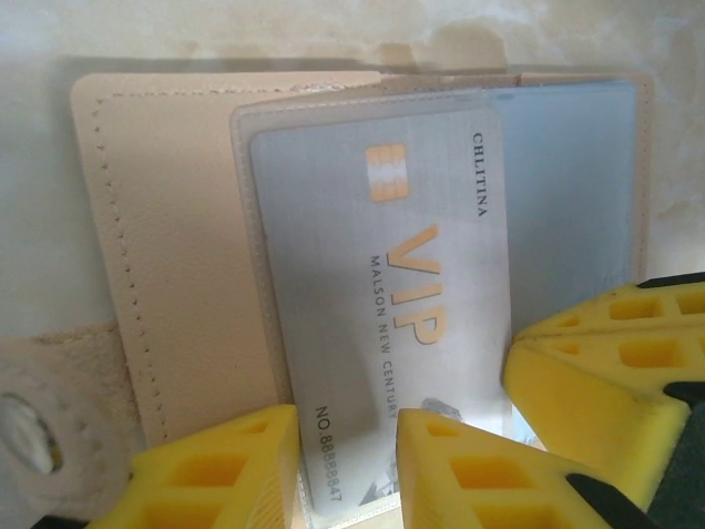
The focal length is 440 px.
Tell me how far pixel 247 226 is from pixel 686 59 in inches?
6.70

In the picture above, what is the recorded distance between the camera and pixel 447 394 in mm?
107

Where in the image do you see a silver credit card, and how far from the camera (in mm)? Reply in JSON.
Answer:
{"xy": [375, 298], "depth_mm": 95}

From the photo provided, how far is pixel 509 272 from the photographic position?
11.3cm

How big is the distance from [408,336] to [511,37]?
0.278ft

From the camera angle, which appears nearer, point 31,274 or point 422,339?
point 31,274

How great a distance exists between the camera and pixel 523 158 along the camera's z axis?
111mm

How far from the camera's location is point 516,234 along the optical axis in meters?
0.112

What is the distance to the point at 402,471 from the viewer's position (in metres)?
0.085

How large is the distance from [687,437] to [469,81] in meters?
0.089

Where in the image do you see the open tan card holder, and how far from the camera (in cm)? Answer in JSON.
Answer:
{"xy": [164, 221], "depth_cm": 8.1}

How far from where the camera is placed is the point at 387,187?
93mm

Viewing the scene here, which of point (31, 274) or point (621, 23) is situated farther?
point (621, 23)

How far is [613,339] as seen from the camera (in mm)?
93

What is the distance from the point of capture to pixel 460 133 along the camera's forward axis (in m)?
0.099

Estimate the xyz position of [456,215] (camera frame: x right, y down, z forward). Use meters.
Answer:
(0.024, -0.011, 0.101)

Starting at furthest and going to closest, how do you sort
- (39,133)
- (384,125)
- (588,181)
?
(588,181), (384,125), (39,133)

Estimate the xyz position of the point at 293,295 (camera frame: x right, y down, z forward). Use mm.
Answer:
(-12, 6, 87)

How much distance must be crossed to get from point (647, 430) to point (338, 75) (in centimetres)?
9.0
